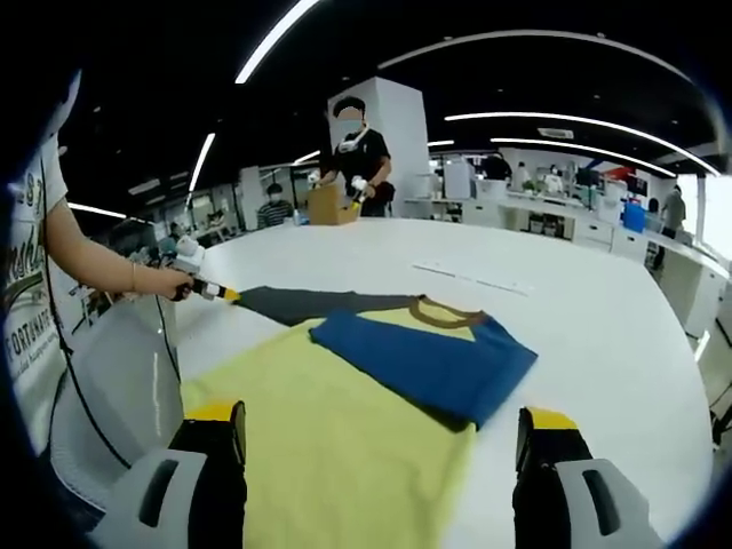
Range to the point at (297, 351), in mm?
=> 331 mm.
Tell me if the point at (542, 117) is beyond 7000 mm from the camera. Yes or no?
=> No.
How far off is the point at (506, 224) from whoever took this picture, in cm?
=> 232.8 cm.
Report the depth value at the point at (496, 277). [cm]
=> 51.4 cm.
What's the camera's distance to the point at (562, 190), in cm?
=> 370.9 cm.
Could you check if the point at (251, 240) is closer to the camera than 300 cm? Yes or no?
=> Yes.
